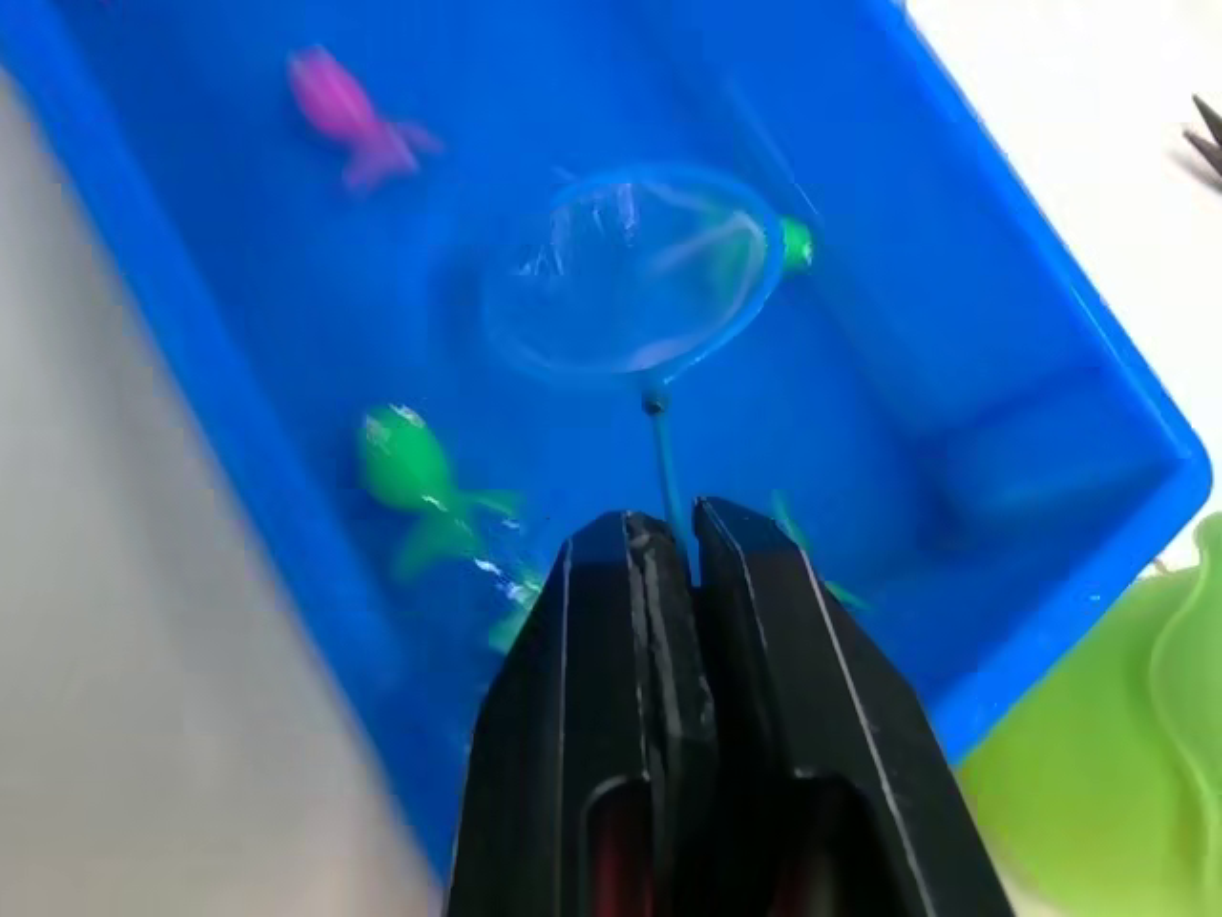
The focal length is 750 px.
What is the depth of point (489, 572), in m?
0.157
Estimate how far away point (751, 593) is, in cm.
6.7
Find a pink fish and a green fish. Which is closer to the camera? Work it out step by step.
Pink fish: pixel (329, 94), depth: about 17.6 cm
Green fish: pixel (405, 467), depth: about 15.3 cm
Depths: 15.3 < 17.6
Closer: green fish
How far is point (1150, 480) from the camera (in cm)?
19.0
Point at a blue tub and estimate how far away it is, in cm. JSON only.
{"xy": [982, 459], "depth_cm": 22.3}
